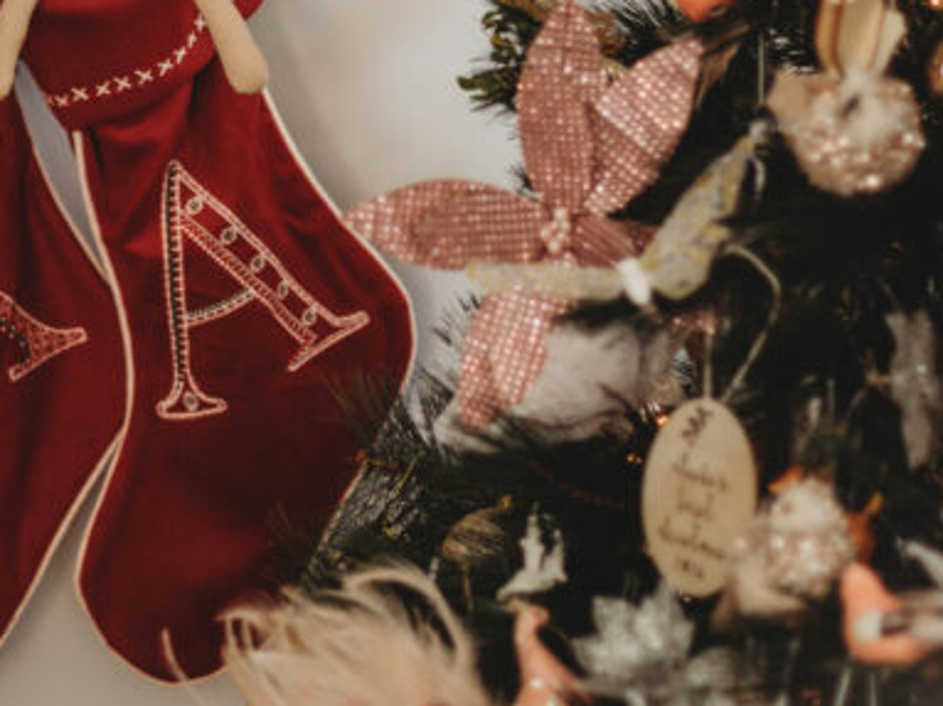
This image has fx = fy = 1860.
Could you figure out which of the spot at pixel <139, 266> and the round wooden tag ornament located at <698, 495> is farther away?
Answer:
Measured from the camera, the farther of the spot at pixel <139, 266> and the round wooden tag ornament located at <698, 495> is the spot at pixel <139, 266>.
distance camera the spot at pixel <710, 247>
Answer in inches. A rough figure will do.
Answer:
The spot at pixel <710, 247> has a depth from the camera of 28 inches.
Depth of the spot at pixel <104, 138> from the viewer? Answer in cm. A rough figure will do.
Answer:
The spot at pixel <104, 138> sits 106 centimeters from the camera.
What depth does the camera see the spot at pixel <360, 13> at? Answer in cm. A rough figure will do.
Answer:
Seen from the camera, the spot at pixel <360, 13> lies at a depth of 116 centimeters.
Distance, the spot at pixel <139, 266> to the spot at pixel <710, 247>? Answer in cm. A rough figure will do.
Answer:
Measured point to point, the spot at pixel <139, 266> and the spot at pixel <710, 247> are 43 centimeters apart.
